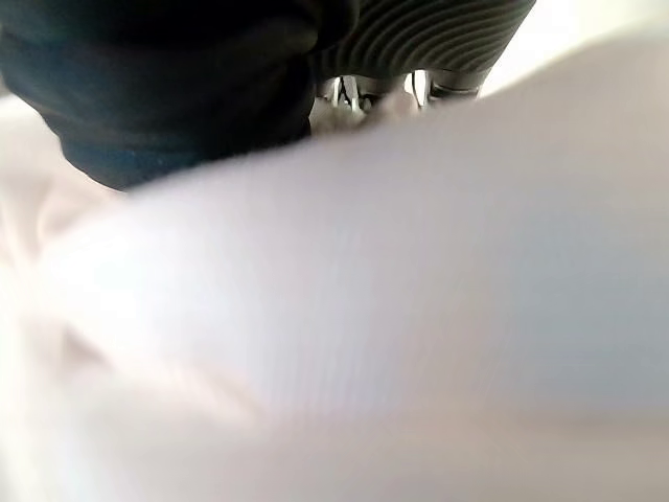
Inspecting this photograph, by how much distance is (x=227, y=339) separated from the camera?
8.0 cm

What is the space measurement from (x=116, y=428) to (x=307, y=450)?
52 millimetres

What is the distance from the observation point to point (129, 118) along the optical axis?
62 mm

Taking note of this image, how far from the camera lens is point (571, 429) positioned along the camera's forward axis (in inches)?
2.66

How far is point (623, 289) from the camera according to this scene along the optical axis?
0.067m

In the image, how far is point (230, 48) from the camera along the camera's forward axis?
0.054 meters

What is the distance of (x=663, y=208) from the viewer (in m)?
0.067

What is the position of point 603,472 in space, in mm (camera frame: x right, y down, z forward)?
(55, 40, 63)

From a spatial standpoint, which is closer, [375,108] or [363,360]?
[363,360]

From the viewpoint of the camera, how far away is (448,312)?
0.073 m

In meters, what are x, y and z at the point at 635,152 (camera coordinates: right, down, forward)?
(0.068, -0.025, 0.070)

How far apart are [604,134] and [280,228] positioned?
7.5 cm

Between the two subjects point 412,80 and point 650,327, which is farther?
point 412,80

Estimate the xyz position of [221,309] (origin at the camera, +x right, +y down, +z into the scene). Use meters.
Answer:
(-0.024, 0.010, 0.081)

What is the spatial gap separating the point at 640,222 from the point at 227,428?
0.331 feet

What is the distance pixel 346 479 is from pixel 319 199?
61 mm

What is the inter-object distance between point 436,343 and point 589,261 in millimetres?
35

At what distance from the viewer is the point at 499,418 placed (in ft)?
0.232

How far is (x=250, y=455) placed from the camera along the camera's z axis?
0.246 feet
